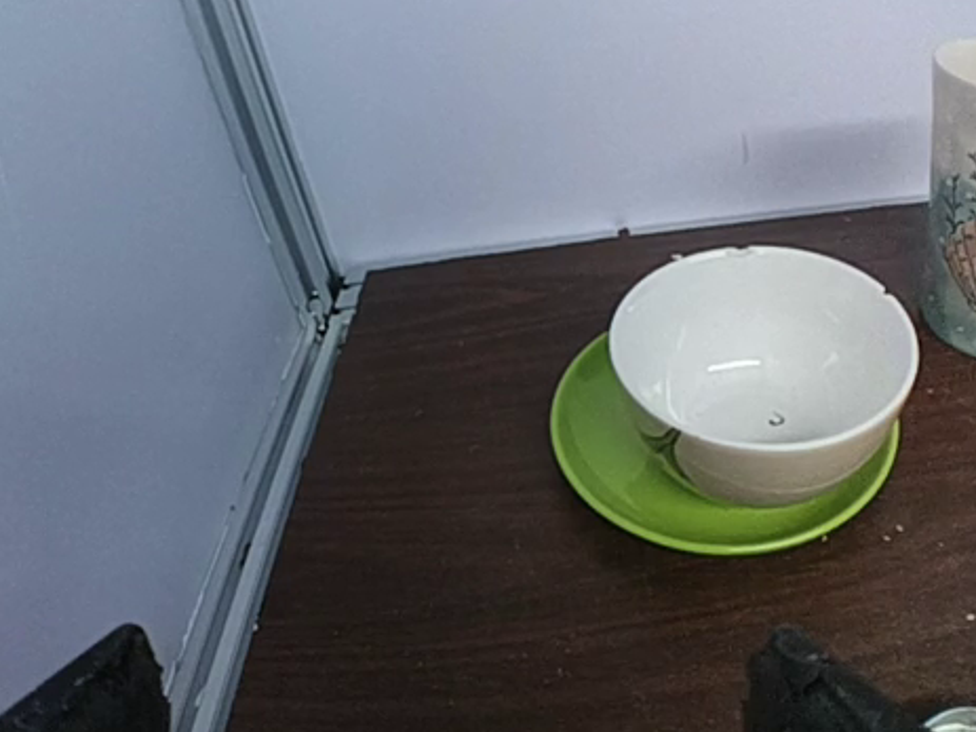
I'm trying to figure out the layout here. Is the green saucer located at column 606, row 458 on the left or the right of the white bowl located at column 764, row 361 in the photo? Left.
If the gripper travels 0.36 m the way it's pointing, do its fingertips stop short of the point level with the green saucer located at column 606, row 458? Nope.
In the direction the gripper is pointing, would moving 0.096 m leave the fingertips short of the white bowl located at column 764, row 361? Yep.
